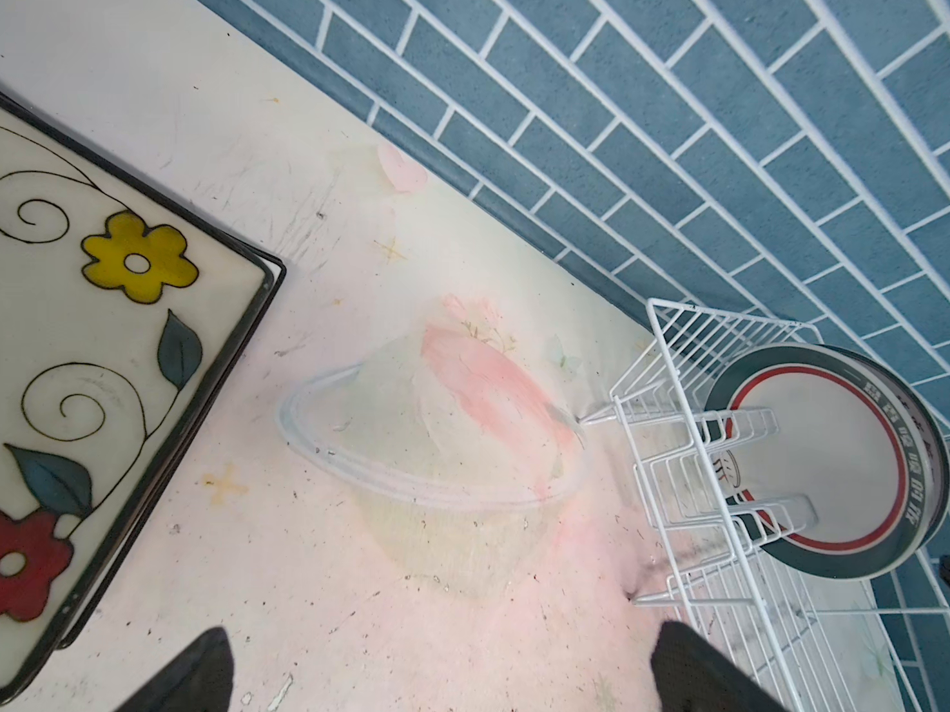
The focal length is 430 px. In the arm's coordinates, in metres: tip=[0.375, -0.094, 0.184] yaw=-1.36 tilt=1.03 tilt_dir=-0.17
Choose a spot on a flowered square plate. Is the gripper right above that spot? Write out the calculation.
Flowered square plate: at (53, 310)
Going straight down, the gripper lands at: (263, 632)
Error right in the picture ≈ -0.122 m
Error up in the picture ≈ 0.128 m
Picture right, in the arm's axes = (cos(yaw), sin(yaw)) = (cos(-1.36), sin(-1.36)) = (0.209, -0.978)
Picture up, in the arm's axes = (-sin(yaw), cos(yaw)) = (0.978, 0.209)
Move = error right × picture right + error up × picture up = -0.122 × (0.209, -0.978) + 0.128 × (0.978, 0.209) = (0.100, 0.146) m
Target = tip + move = (0.375, -0.094) + (0.100, 0.146) = (0.475, 0.052) m
Distance to move = √(0.100² + 0.146²) = 0.177 m
Lined up (within 0.02 m)? 0.177 ≥ 0.02, so no
